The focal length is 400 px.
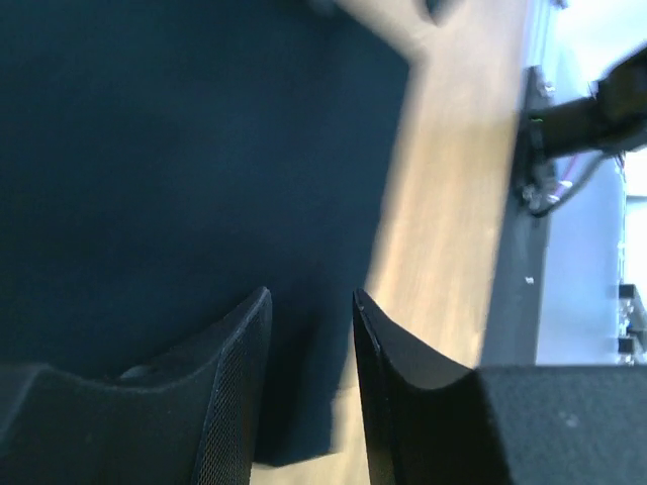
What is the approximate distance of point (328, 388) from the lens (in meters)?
0.213

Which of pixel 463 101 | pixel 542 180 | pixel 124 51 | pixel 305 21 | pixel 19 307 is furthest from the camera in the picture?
pixel 542 180

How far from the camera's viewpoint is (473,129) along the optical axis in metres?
0.374

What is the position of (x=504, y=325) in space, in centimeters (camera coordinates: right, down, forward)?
(18.2, 7.9, 40.2)

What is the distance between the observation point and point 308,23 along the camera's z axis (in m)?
0.218

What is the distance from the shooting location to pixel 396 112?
278 millimetres

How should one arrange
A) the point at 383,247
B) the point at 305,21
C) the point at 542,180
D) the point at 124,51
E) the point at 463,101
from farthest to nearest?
the point at 542,180 → the point at 463,101 → the point at 383,247 → the point at 305,21 → the point at 124,51

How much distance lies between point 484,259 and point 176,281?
30.2 cm

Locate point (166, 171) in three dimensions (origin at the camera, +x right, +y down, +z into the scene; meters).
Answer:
(-0.063, -0.030, 0.155)

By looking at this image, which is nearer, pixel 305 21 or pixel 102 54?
pixel 102 54

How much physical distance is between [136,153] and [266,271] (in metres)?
0.075

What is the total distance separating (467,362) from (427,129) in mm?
197

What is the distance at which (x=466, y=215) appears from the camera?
35.2cm

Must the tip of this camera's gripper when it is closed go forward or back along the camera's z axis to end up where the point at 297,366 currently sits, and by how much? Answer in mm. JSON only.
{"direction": "forward", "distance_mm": 49}

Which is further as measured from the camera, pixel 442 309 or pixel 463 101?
pixel 463 101

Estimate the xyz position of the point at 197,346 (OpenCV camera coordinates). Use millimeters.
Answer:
(-29, 22, 90)

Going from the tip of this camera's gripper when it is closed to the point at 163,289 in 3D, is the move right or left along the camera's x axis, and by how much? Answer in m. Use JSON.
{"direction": "left", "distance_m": 0.057}

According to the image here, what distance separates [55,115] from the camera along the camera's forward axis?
12.8 centimetres

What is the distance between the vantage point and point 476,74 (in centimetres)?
38.8

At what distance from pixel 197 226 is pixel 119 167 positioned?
36 millimetres

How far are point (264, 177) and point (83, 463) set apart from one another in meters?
0.159

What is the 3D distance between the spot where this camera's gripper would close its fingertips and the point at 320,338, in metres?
0.070

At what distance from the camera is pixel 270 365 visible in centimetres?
18.6

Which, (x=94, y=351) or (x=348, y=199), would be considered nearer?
(x=94, y=351)

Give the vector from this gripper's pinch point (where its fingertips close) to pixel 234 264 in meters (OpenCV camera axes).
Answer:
(-0.035, -0.009, 0.025)

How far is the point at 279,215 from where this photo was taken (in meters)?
0.196

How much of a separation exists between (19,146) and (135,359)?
79mm
